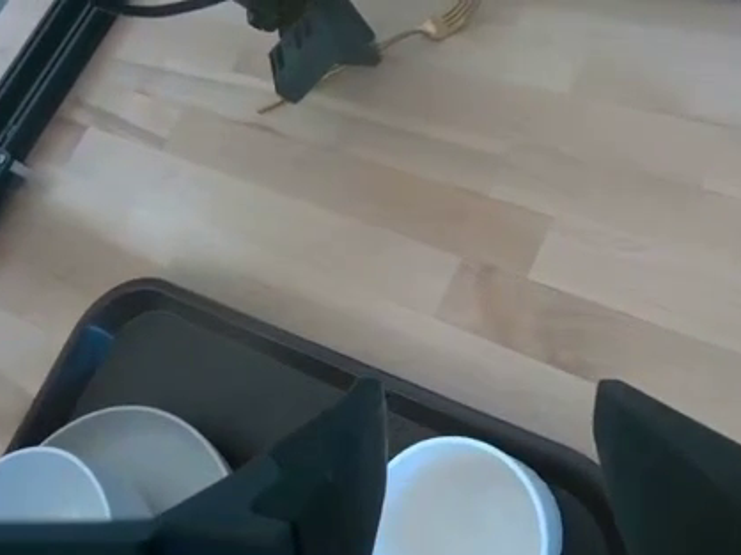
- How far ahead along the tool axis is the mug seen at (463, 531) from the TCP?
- Approximately 0.121 metres.
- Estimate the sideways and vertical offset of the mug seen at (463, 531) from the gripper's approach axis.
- Left by 0.002 metres, down by 0.131 metres.
